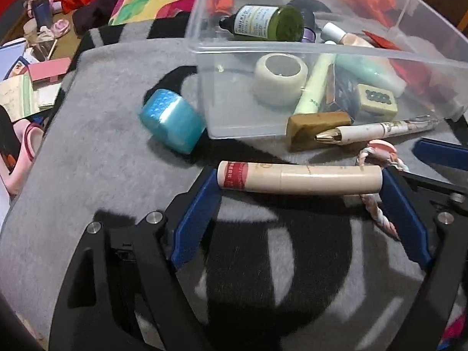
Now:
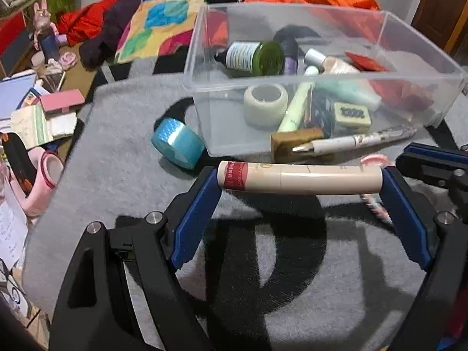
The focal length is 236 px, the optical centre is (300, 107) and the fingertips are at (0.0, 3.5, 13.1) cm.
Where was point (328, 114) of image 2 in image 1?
[351, 97]
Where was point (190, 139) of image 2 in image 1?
[188, 117]
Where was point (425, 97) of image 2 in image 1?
[450, 88]
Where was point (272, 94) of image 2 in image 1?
[289, 67]
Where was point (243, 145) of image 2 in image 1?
[252, 127]
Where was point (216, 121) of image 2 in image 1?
[221, 96]
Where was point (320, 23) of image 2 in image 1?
[334, 0]
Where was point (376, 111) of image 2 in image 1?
[399, 99]
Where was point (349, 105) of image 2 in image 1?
[374, 88]
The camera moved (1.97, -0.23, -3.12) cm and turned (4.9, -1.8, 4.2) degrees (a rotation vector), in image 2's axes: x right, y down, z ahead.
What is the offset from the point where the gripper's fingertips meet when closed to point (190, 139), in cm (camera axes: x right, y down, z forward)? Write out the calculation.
In image 1: (188, 117)
Lens distortion: too large to triangulate
Depth: about 14.8 cm
Right of the camera: about -7.5 cm
Down from the camera: about 2.2 cm
Offset = (right, down, depth) - fingertips = (-7.5, 2.2, 14.8) - (0.0, 3.5, 13.1) = (-7.5, -1.3, 1.7) cm
Between the fingers? no
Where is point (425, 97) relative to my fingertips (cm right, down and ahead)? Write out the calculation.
In image 1: (450, 88)
Lens distortion: too large to triangulate
Depth: about 20.1 cm
Right of the camera: about 11.8 cm
Down from the camera: about -0.9 cm
Offset = (right, down, depth) - fingertips = (11.8, -0.9, 20.1) - (0.0, 3.5, 13.1) = (11.8, -4.4, 7.0) cm
Between the fingers? no
